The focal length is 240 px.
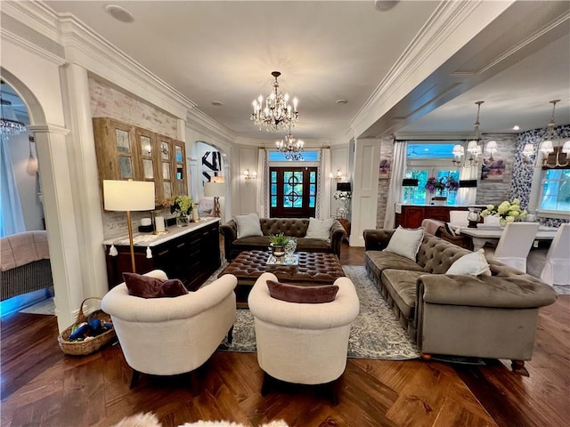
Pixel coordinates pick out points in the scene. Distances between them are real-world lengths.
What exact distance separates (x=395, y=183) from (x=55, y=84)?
7170 millimetres

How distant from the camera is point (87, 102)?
2.49 m

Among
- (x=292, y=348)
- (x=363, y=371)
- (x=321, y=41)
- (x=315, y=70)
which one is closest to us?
(x=292, y=348)

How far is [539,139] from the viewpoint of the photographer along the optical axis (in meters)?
6.08

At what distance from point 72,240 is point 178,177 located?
1.96 meters

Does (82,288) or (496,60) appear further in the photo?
(82,288)

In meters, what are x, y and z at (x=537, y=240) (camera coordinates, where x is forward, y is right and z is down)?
(3.84, 4.08, 0.44)

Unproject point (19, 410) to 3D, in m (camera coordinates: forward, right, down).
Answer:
(1.64, -1.83, 1.36)

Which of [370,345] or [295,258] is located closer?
[370,345]

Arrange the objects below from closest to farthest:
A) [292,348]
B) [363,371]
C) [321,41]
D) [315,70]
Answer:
[292,348] → [363,371] → [321,41] → [315,70]

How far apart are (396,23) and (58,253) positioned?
391cm

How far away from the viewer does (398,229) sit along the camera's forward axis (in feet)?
12.7

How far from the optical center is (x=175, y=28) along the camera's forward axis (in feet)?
7.41

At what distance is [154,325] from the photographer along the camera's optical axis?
1616mm

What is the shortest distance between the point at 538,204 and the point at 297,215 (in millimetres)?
6589

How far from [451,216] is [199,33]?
5461mm

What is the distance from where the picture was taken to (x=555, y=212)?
5.80 metres

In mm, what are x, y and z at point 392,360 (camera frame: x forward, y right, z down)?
(2135, 964, 1323)

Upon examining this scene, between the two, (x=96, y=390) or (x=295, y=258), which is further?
(x=295, y=258)

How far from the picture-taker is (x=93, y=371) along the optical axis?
6.55ft

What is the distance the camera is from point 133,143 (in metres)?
3.03

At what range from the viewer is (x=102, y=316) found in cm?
272

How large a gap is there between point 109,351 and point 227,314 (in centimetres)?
122
